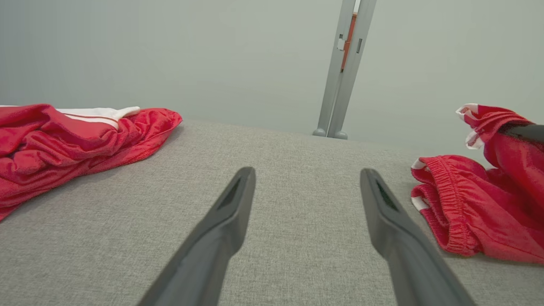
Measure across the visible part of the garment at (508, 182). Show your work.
True size ≈ 14.7 cm
Opposite edges: (499, 259), (517, 114)
Size in pixels = √((517 - 499)² + (259 - 114)²) = 146 px
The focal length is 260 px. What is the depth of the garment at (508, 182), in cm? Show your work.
Distance from the camera = focal length × true size / size in pixels = 260 × 14.7 / 146 = 26.2 cm
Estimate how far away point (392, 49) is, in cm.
67.9
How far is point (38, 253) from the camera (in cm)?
19.7
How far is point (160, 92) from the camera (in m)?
0.709
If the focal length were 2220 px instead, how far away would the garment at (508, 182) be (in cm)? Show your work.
Distance from the camera = focal length × true size / size in pixels = 2220 × 14.7 / 146 = 223.5 cm
